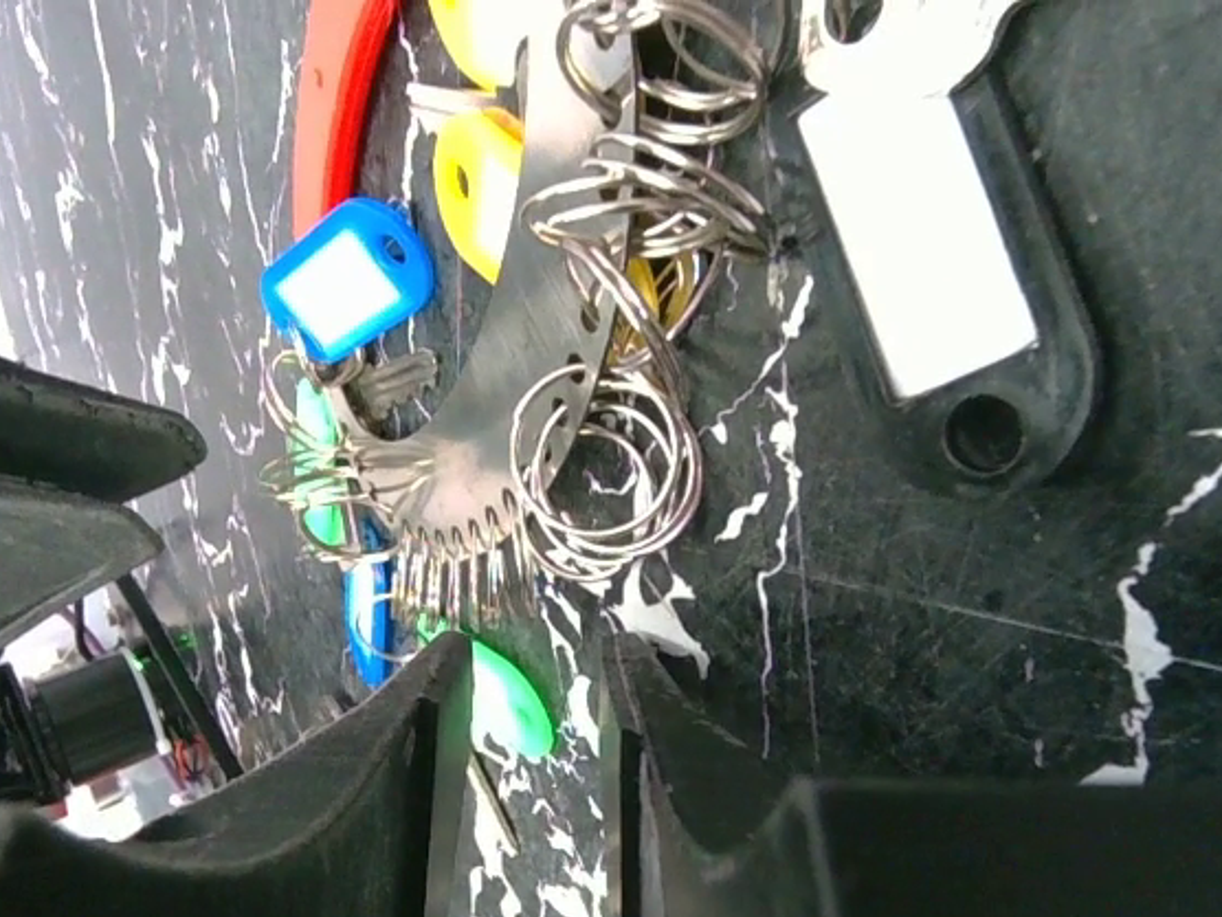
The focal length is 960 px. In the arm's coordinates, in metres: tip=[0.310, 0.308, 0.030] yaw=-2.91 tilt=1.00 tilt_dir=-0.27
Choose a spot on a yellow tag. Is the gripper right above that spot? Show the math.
Yellow tag: pixel (478, 141)
Where the gripper would land: (600, 622)
Error right in the image: about -0.016 m
Error up in the image: about 0.073 m
Image right, in the arm's axes = (cos(yaw), sin(yaw)) = (cos(-2.91), sin(-2.91)) = (-0.973, -0.230)
Image up, in the arm's axes = (-sin(yaw), cos(yaw)) = (0.230, -0.973)
Move = error right * image right + error up * image up = -0.016 * (-0.973, -0.230) + 0.073 * (0.230, -0.973) = (0.032, -0.067) m
New position = tip + move = (0.310, 0.308) + (0.032, -0.067) = (0.342, 0.241) m
Distance to move = sqrt(0.032^2 + (-0.067)^2) = 0.074 m
Lined up (within 0.02 m)? 0.074 >= 0.02, so no
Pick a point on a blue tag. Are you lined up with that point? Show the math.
Blue tag: pixel (348, 284)
Where the gripper would land: (600, 622)
Error right in the image: about -0.057 m
Error up in the image: about 0.047 m
Image right, in the arm's axes = (cos(yaw), sin(yaw)) = (cos(-2.91), sin(-2.91)) = (-0.973, -0.230)
Image up, in the arm's axes = (-sin(yaw), cos(yaw)) = (0.230, -0.973)
Move = error right * image right + error up * image up = -0.057 * (-0.973, -0.230) + 0.047 * (0.230, -0.973) = (0.066, -0.033) m
New position = tip + move = (0.310, 0.308) + (0.066, -0.033) = (0.376, 0.275) m
Distance to move = sqrt(0.066^2 + (-0.033)^2) = 0.074 m
Lined up (within 0.02 m)? 0.074 >= 0.02, so no
